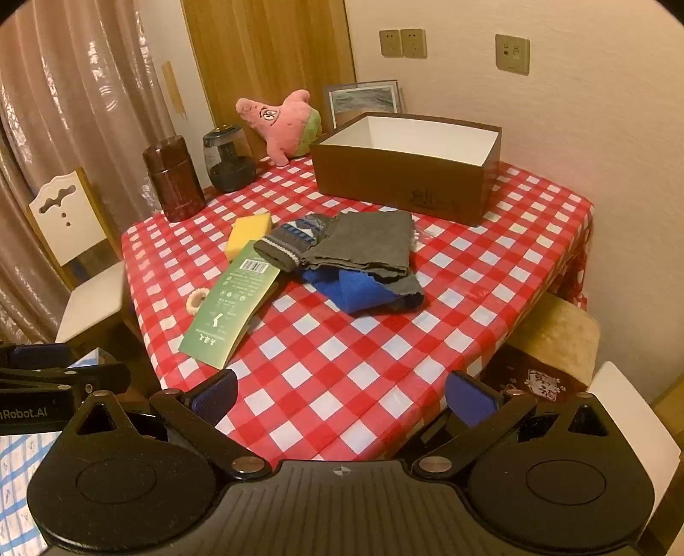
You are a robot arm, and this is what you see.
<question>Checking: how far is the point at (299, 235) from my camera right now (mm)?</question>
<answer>The point at (299, 235) lies at roughly 478mm from the camera.</answer>
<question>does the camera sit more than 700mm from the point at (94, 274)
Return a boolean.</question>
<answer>True</answer>
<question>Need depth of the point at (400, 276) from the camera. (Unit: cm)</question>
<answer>From where the picture was taken, the point at (400, 276) is about 41.5cm away.</answer>
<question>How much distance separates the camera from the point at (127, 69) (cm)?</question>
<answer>The distance between the lens and the point at (127, 69) is 95.0cm.</answer>
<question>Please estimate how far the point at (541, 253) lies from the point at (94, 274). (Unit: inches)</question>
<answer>The distance from the point at (541, 253) to the point at (94, 274) is 74.5in.</answer>
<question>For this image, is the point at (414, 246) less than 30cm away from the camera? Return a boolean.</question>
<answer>False</answer>
